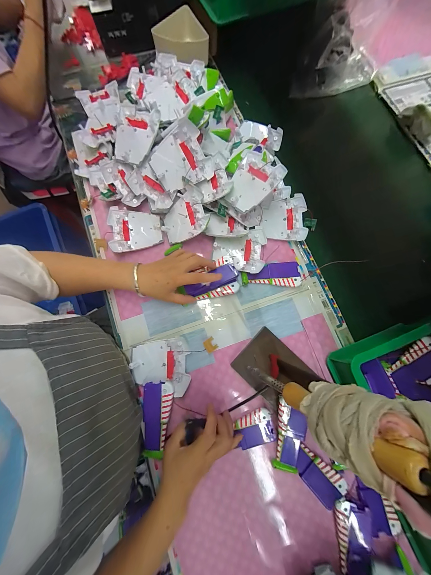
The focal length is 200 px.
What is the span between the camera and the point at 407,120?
1.660ft

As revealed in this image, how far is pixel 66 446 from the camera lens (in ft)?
0.648

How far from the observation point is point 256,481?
1.102ft

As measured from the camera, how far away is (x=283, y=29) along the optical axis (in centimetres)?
51.2

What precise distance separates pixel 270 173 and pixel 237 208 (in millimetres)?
90

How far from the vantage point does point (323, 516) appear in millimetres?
324

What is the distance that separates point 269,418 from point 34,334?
0.373 meters

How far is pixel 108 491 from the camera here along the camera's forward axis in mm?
215

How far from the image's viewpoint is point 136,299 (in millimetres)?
402

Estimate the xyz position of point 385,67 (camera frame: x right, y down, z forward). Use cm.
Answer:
(47.7, -61.7, 55.0)

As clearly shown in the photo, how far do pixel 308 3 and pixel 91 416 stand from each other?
940 millimetres

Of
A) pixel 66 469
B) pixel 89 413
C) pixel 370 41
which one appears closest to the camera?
pixel 66 469

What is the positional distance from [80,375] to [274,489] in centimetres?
36.8

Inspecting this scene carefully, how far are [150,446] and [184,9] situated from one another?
956mm

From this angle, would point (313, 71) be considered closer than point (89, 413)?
No

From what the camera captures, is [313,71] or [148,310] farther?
[313,71]

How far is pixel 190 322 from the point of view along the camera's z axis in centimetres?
39.4

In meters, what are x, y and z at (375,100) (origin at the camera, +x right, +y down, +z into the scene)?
(0.455, -0.531, 0.556)

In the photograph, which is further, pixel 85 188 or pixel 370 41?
pixel 370 41

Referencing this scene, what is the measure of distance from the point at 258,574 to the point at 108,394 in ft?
1.228

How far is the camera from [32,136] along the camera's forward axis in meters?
0.572

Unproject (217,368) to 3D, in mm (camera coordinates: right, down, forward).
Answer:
(5, 155, 377)

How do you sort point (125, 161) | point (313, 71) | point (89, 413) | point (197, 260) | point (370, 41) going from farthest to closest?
1. point (370, 41)
2. point (313, 71)
3. point (125, 161)
4. point (197, 260)
5. point (89, 413)
